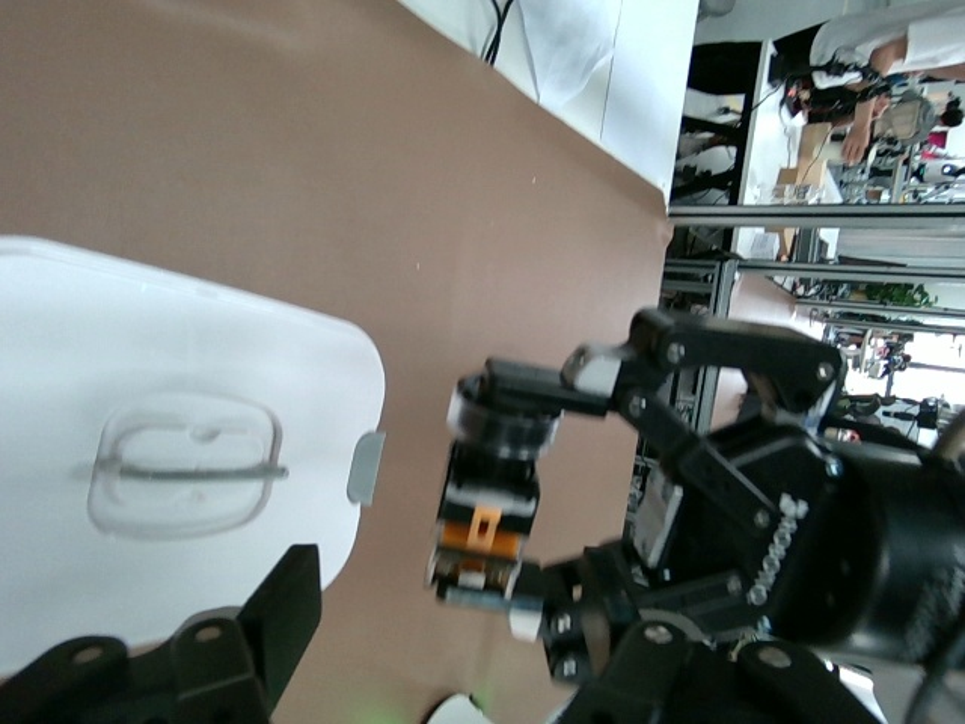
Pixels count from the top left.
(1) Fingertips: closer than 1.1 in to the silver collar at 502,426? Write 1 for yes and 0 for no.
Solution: 0
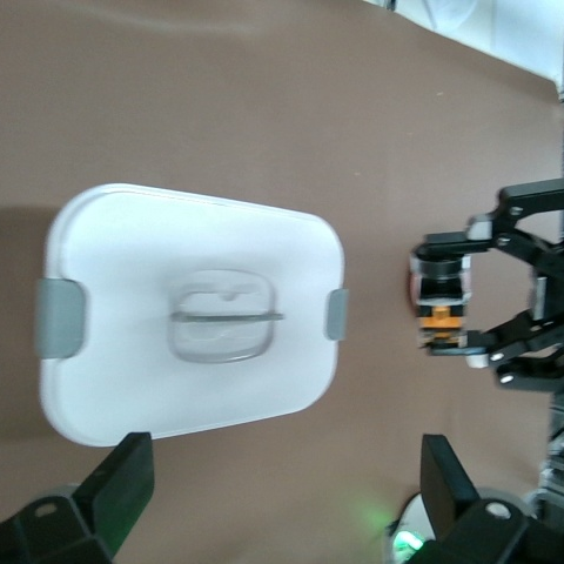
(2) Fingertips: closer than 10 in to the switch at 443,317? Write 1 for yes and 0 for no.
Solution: 1
